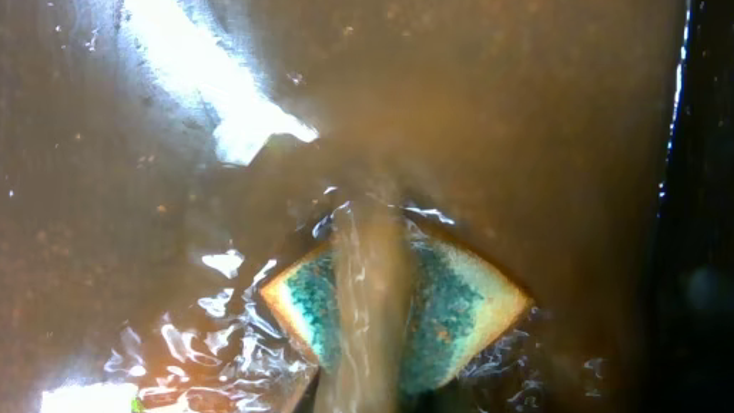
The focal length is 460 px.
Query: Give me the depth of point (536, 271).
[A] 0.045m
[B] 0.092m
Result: [B]
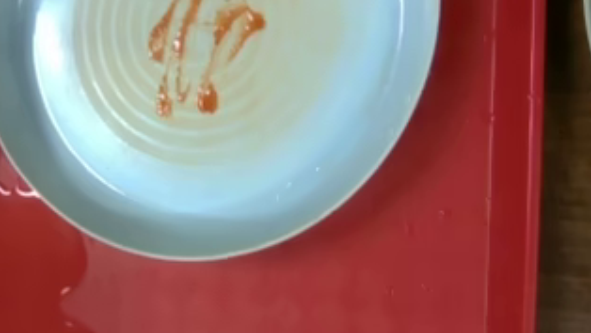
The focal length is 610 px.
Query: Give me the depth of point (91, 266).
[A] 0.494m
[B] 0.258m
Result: [B]
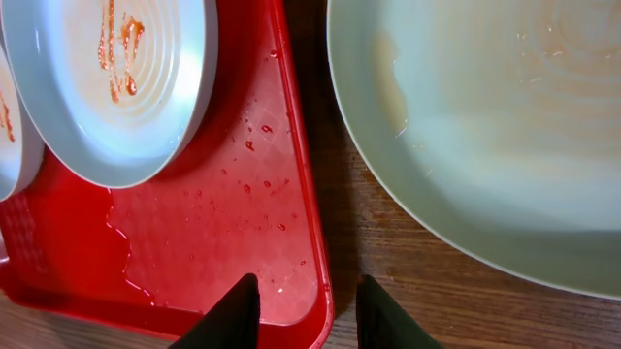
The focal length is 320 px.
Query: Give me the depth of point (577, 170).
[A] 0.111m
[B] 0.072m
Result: [A]
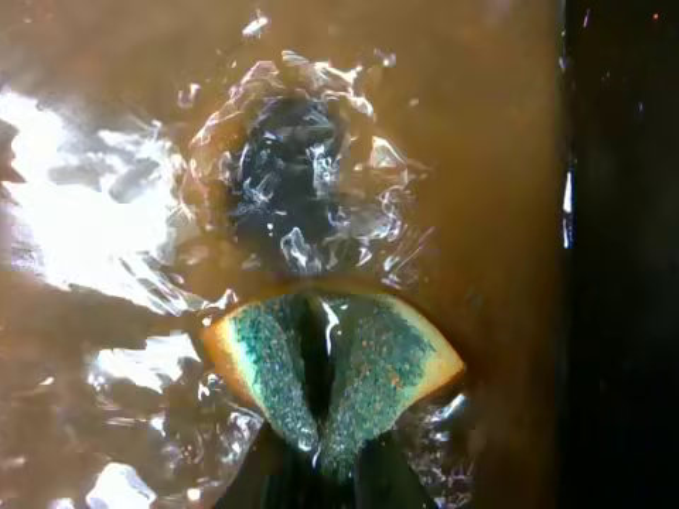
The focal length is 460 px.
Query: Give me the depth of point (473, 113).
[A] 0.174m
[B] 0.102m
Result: [B]
